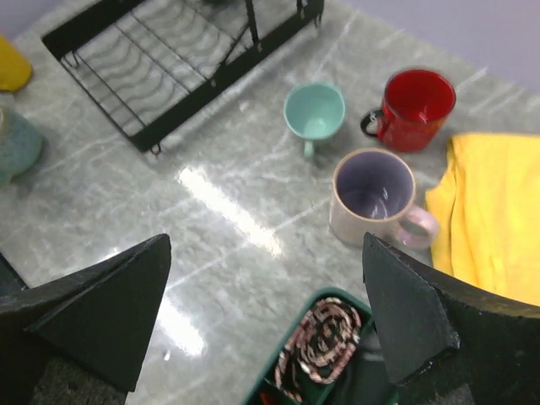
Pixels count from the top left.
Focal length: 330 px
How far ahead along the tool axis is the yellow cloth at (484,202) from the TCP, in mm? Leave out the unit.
186
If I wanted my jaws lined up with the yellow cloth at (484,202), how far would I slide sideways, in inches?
right 10.5
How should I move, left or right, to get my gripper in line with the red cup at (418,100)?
right
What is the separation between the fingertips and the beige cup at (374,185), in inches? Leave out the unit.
11.7
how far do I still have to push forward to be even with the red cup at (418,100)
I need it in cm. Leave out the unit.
33.0
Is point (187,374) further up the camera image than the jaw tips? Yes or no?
no
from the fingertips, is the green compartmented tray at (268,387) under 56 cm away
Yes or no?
yes
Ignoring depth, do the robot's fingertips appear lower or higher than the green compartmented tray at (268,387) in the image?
higher
